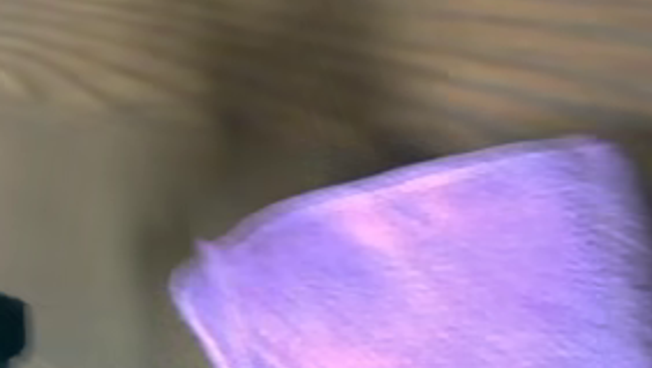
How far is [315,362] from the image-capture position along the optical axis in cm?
26.1

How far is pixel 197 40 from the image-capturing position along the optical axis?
1.267ft

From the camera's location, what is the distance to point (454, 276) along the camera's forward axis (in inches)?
9.23

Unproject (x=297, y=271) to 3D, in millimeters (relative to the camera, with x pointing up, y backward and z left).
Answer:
(-30, -263, 10)

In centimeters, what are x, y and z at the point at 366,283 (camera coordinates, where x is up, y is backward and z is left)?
(-3.2, -25.1, -1.3)

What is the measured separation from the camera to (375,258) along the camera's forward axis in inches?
9.79

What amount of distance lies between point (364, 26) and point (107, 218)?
0.168 metres

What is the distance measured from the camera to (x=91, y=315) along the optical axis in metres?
0.377

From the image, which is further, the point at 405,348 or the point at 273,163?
the point at 273,163

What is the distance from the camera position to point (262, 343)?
273 mm

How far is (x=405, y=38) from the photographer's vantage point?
12.51 inches

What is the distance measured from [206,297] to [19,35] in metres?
0.285

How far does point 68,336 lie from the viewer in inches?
15.08

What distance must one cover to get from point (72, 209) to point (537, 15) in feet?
0.856

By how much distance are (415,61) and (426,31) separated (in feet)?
0.046

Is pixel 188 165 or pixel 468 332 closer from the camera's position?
pixel 468 332

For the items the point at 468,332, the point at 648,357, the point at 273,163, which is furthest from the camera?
the point at 273,163

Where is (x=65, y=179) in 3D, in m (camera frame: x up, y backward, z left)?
(0.003, -0.414, 0.145)

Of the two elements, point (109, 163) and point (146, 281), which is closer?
point (146, 281)

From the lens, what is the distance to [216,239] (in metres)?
0.346

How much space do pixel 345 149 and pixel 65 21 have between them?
23.3 cm

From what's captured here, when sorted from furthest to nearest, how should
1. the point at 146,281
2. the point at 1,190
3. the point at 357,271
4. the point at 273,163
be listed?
the point at 1,190 → the point at 146,281 → the point at 273,163 → the point at 357,271

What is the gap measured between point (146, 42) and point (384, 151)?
170 millimetres
